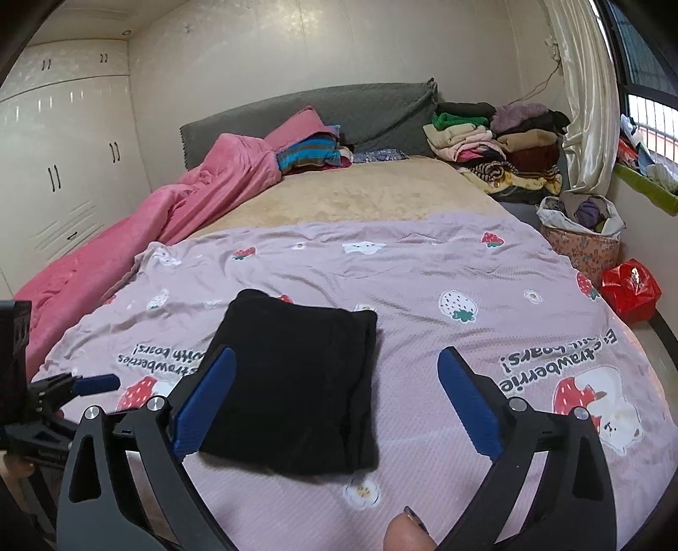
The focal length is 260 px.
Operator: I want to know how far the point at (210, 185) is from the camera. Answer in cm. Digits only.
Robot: 105
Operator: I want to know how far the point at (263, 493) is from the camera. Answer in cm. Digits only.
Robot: 18
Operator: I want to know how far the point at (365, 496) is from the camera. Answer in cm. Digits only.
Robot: 17
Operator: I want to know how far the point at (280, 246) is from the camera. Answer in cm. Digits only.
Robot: 63
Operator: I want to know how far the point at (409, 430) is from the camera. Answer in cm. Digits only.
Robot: 23
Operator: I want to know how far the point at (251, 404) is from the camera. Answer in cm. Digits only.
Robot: 23
